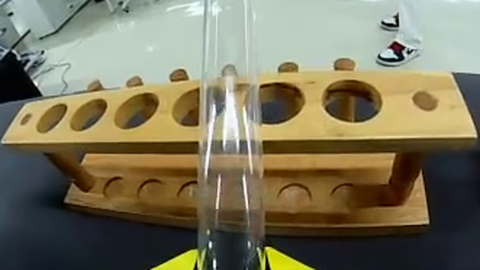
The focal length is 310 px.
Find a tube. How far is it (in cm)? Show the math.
Location: (232, 231)
Edges: (199, 217), (263, 217)
Apparent size = 263 − 199 = 64 px
Actual size ≈ 1.9 cm
Depth = focal length × actual size / apparent size = 310 × 1.9 / 64 = 9.2 cm
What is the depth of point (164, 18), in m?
2.29
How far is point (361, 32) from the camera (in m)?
1.60
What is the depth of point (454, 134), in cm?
8.6
